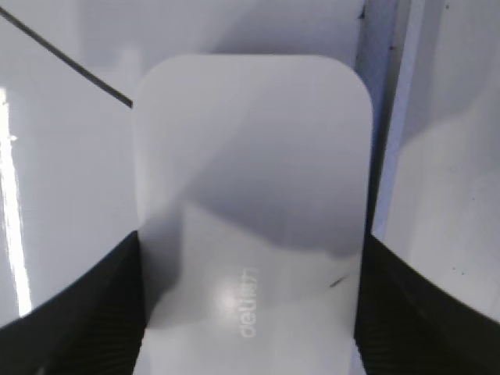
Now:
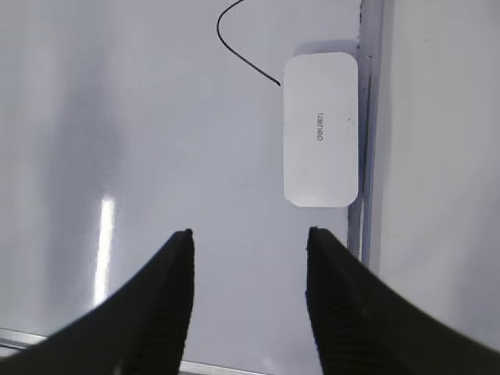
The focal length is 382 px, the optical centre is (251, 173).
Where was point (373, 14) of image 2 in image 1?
out of view
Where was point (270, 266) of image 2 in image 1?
out of view
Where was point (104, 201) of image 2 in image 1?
out of view
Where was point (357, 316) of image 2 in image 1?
on the gripper
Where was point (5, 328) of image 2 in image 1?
out of view
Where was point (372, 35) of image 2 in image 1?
out of view
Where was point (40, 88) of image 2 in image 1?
out of view
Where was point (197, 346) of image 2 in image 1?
out of view
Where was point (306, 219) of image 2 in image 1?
out of view
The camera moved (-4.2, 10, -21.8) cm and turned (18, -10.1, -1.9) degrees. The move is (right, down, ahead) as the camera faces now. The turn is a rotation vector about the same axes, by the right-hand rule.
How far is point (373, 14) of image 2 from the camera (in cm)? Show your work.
Same point in image 1: out of view, so can't triangulate
Depth ~ 33.8 cm
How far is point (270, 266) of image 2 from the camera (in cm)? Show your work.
Same point in image 1: out of view, so can't triangulate
Depth ~ 35.6 cm
